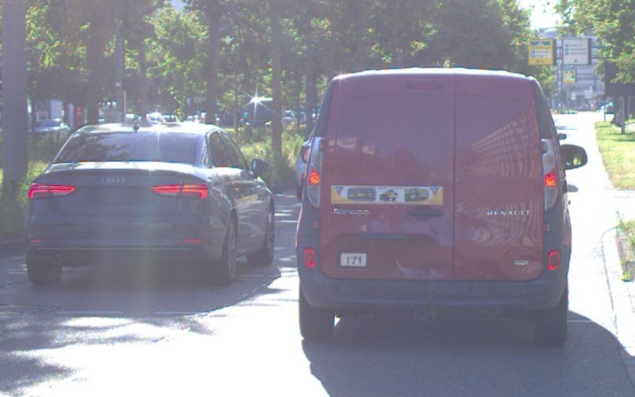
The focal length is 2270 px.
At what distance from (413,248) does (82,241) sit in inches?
198

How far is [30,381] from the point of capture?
12527mm

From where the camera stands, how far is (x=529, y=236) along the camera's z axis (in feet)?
45.0

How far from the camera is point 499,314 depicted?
1367cm

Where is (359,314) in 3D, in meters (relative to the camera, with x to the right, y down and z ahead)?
(0.26, 0.70, 13.77)

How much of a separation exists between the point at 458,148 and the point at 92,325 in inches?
132

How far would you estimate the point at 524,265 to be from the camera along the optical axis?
45.0ft

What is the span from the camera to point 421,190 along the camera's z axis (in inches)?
540

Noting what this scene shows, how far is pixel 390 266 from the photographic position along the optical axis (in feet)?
45.3

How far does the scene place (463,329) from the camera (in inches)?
615

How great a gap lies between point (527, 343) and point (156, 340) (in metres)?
2.44

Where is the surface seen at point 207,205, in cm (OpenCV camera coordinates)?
(-88, 5, 1821)

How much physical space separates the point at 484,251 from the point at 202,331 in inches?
97.6

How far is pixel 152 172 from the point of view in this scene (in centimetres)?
1817

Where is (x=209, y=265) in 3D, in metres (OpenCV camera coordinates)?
(-0.88, 0.54, 18.64)

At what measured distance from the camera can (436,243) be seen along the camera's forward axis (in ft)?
45.1
